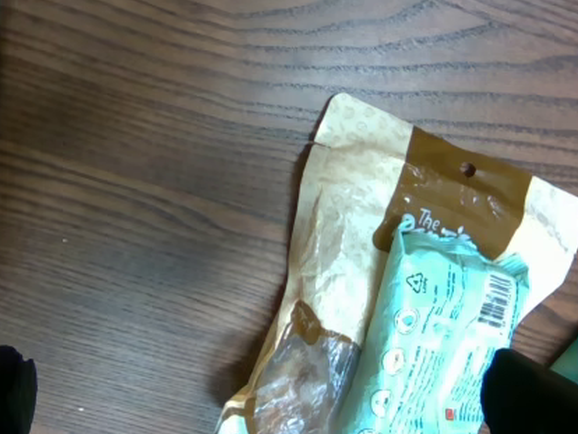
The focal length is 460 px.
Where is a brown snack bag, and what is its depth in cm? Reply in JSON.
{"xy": [388, 179], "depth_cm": 21.4}
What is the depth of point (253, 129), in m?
0.224
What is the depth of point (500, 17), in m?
0.213
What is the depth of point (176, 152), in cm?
22.7
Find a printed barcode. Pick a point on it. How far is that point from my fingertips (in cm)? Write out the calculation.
Where the fingertips would meet: pixel (239, 373), depth ≈ 9.5 cm
Printed barcode: pixel (500, 286), depth ≈ 21.5 cm
Forward = object depth − fingertip depth = 21.5 − 9.5 = 12.0 cm
Right of the fingertips ≈ 12.3 cm
Down from the fingertips ≈ 0.2 cm
Total distance = √(forward² + right² + down²) = √(12.0² + 12.3² + 0.2²) = 17.2 cm
